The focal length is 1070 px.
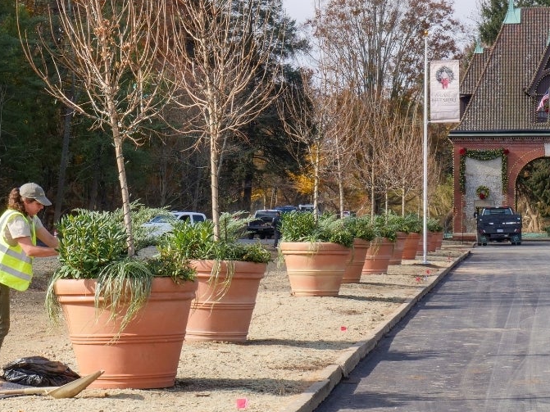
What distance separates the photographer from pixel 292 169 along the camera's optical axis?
62115 mm

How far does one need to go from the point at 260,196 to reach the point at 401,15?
25570 millimetres

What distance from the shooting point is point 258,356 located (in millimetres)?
11021

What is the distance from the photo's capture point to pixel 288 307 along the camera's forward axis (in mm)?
16622

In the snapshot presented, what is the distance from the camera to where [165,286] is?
8.64m

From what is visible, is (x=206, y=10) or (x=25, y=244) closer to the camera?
(x=25, y=244)

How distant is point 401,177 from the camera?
38685mm

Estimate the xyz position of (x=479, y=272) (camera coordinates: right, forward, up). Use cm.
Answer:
(561, 2982, -182)

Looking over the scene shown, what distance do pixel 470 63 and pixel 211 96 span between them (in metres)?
54.4

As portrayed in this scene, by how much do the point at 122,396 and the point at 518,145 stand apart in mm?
56117

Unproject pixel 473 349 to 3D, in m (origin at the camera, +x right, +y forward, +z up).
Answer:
(2.32, 12.74, -1.68)

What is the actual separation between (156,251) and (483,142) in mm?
54082

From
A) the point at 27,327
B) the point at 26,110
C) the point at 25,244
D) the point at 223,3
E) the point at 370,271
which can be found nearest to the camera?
the point at 25,244

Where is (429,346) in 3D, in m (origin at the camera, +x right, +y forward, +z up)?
(1.86, 13.05, -1.69)

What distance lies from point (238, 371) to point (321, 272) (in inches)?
335

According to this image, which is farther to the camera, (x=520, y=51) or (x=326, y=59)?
(x=520, y=51)

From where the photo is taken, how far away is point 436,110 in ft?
102

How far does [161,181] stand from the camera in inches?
2097

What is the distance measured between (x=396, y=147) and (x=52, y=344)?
2742 cm

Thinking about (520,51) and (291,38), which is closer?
(291,38)

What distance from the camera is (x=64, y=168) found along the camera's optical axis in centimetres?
4720

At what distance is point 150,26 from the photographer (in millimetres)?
11654

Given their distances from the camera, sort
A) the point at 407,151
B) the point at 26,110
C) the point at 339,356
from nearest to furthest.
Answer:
the point at 339,356 → the point at 407,151 → the point at 26,110
